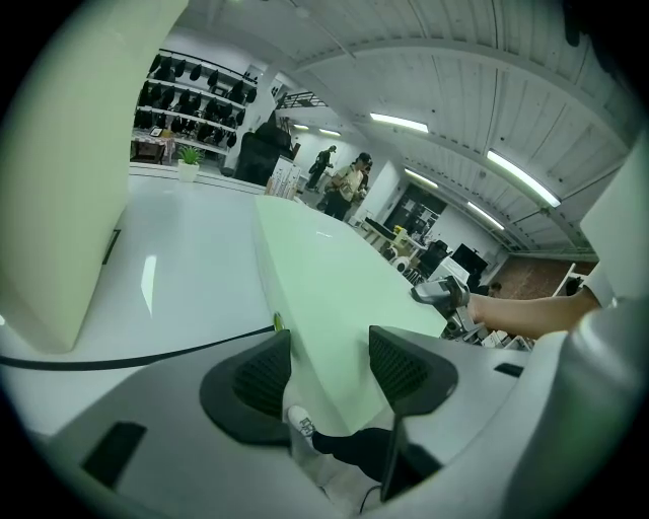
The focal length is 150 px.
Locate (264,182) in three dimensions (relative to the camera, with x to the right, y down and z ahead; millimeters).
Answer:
(-613, -715, 1368)

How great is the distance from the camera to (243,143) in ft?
3.519

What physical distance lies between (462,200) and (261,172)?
18.657 ft

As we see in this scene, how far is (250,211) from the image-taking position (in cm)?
34.1

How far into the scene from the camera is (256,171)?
126.0cm

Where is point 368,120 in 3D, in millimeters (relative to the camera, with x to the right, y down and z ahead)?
(1089, -3502, 3122)

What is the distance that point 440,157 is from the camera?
289.1 centimetres

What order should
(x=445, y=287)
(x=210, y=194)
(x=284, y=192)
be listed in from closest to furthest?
(x=445, y=287)
(x=210, y=194)
(x=284, y=192)

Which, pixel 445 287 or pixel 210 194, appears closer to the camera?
pixel 445 287

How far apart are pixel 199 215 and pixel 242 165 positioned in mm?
1283

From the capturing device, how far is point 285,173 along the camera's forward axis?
48.7 cm

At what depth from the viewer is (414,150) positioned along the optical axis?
3439 millimetres

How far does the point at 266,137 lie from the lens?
44.64 inches

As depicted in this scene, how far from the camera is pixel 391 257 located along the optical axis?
2.953 metres

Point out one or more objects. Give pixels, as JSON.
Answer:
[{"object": "green box", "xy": [325, 293]}]

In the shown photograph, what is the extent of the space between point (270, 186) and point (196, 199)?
26.3cm

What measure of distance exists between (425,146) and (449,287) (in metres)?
4.402

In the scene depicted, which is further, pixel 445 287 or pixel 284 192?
pixel 284 192
